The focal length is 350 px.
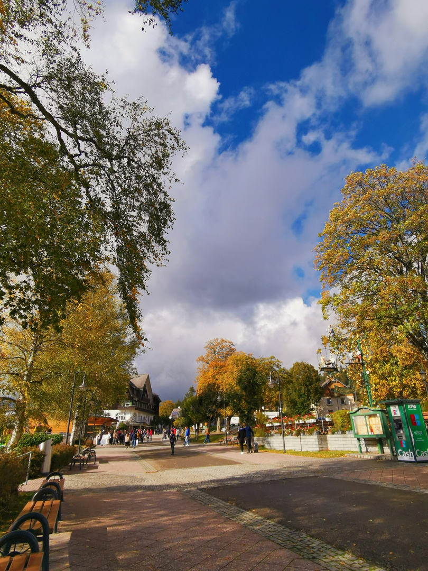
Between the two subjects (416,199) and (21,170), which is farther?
(416,199)

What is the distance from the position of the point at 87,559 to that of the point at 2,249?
202 inches

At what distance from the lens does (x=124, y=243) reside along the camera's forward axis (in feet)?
32.6

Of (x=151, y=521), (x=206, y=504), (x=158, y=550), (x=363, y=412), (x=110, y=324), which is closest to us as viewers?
(x=158, y=550)

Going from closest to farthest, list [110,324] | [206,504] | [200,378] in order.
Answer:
[206,504]
[110,324]
[200,378]

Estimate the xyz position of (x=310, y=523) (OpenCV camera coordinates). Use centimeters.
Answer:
(163, 403, 591)

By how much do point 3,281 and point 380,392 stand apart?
23234 millimetres

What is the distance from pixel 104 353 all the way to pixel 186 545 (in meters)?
21.3

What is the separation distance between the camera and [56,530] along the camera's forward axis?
5.60m

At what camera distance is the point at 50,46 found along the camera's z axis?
844 centimetres

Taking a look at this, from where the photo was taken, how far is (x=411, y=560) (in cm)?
417

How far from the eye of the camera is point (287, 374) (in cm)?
5862

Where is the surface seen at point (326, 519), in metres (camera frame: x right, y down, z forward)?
(1.98, 4.10, 6.12)

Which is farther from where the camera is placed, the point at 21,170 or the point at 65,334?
the point at 65,334

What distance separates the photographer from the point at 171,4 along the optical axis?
25.1 ft

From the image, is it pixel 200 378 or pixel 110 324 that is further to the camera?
pixel 200 378

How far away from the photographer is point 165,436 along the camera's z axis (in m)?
58.7

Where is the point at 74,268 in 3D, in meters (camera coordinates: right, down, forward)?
(-3.48, -0.41, 8.70)

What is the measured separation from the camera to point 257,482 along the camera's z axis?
10.5 metres

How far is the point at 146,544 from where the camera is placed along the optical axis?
5027mm

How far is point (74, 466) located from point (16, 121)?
16.9 meters

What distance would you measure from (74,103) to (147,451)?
29170mm

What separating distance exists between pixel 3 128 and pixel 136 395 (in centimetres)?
7614
